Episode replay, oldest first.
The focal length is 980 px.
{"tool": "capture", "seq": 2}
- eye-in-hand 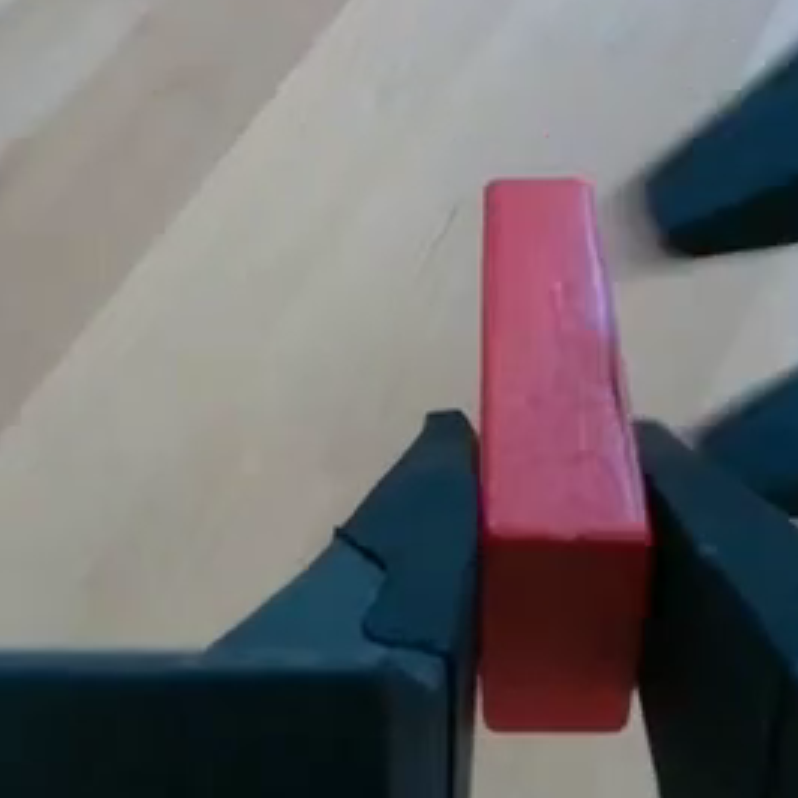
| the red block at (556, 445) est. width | 1.4 cm |
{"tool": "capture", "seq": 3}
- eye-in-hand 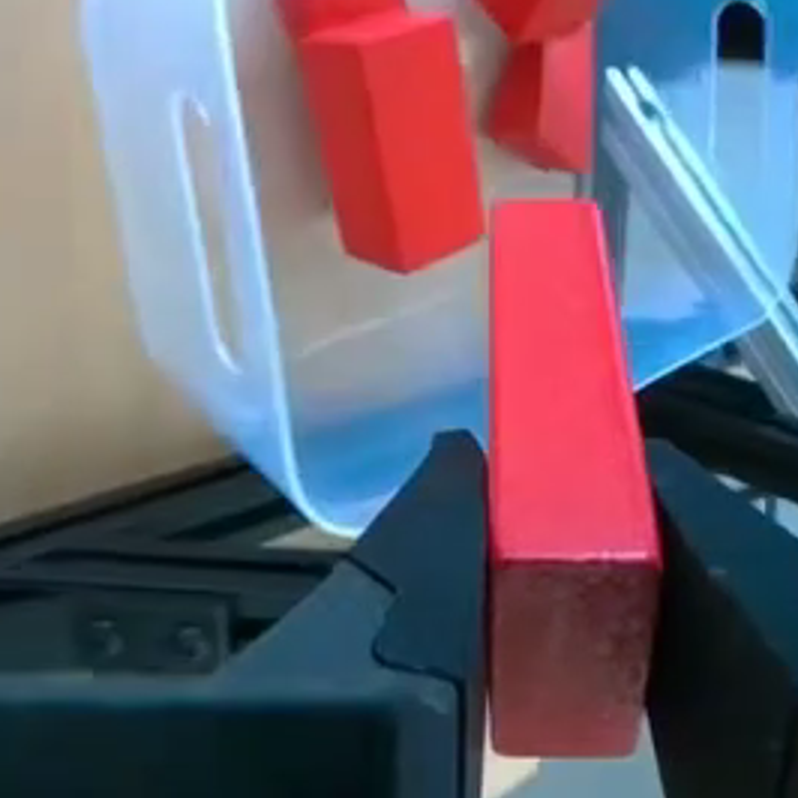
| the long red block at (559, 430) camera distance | 9.2 cm |
